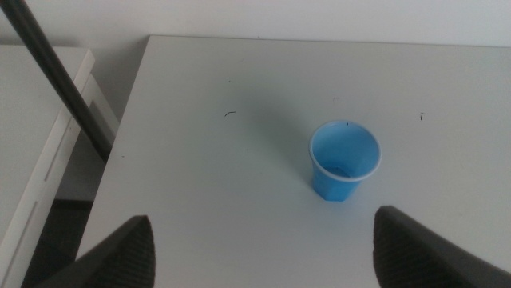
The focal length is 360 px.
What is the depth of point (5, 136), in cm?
47.3
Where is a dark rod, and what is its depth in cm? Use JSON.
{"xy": [55, 80], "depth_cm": 35.6}
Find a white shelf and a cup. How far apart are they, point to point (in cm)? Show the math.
White shelf: at (40, 160), depth ≈ 45.5 cm
Cup: at (343, 160), depth ≈ 42.4 cm
Offset across the image ≈ 37.3 cm
Depth offset = 45.5 - 42.4 = 3.1 cm
Straight-line distance = √(offset across the image² + depth offset²) = √(37.3² + 3.1²) = 37.4 cm
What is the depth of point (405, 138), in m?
0.466
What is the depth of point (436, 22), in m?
0.542
